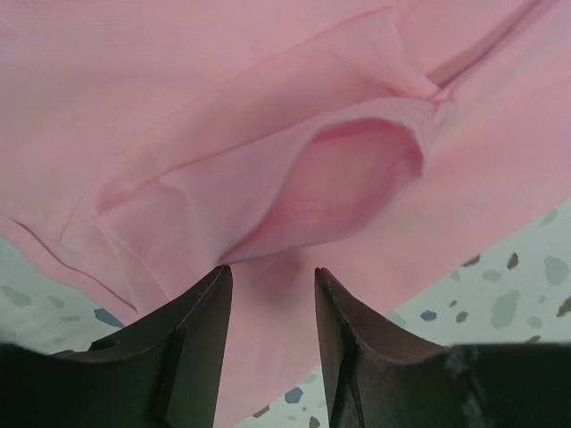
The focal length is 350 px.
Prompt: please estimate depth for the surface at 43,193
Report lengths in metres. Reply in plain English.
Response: The surface at 43,193 lies at roughly 0.169 metres from the camera.

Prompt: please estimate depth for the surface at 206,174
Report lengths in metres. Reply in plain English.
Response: The surface at 206,174 lies at roughly 0.163 metres from the camera.

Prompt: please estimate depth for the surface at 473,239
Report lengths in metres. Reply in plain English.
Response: The surface at 473,239 lies at roughly 0.186 metres from the camera.

